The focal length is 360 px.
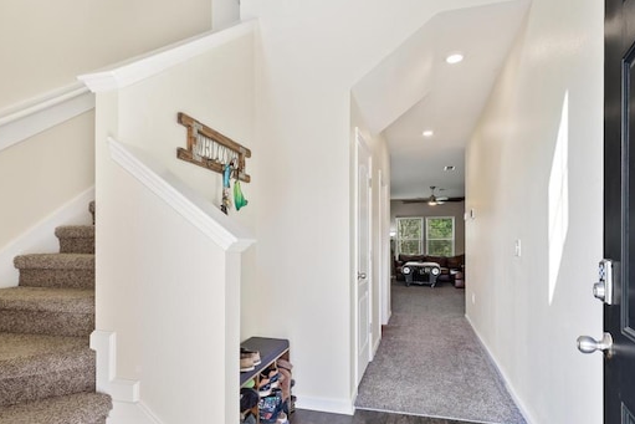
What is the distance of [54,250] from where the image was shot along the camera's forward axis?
94.2 inches

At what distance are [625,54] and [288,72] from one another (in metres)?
2.17

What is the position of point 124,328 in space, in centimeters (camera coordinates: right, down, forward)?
(-80, 49, 148)

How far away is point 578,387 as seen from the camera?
4.99 ft

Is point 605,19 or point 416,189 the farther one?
point 416,189

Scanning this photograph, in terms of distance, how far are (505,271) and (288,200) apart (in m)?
1.88

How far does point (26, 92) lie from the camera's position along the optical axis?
2.25m

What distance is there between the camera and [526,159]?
2.36 meters

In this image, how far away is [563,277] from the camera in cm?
173

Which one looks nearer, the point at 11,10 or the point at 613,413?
the point at 613,413

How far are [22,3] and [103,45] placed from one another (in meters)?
0.53

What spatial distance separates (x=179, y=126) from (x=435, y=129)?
12.1 ft

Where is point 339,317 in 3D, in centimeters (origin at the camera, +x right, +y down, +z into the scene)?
(16, 74, 246)

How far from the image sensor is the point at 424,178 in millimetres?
8446

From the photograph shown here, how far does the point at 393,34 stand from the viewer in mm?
2439

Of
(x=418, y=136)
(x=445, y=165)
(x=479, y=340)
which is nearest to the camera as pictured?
(x=479, y=340)

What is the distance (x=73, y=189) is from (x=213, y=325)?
1.88 m

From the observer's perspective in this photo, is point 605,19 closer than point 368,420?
Yes

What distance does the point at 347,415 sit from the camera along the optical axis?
2356 mm

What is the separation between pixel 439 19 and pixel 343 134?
0.95m

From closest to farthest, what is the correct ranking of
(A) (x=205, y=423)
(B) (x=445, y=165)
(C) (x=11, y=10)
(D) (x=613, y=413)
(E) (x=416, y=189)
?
1. (D) (x=613, y=413)
2. (A) (x=205, y=423)
3. (C) (x=11, y=10)
4. (B) (x=445, y=165)
5. (E) (x=416, y=189)

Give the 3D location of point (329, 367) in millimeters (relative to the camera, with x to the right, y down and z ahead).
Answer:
(89, 1098, 2454)

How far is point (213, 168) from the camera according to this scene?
223cm
